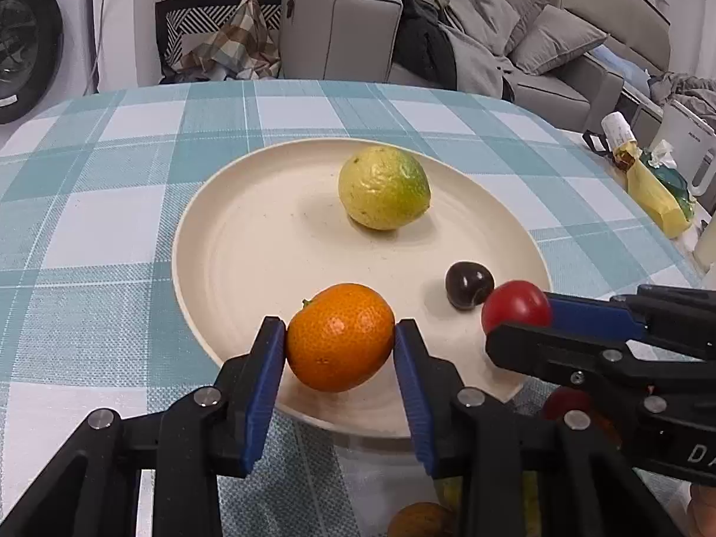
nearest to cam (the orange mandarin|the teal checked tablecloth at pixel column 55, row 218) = orange mandarin
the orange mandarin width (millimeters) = 40
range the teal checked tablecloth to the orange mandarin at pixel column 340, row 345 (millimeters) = 211
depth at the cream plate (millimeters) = 189
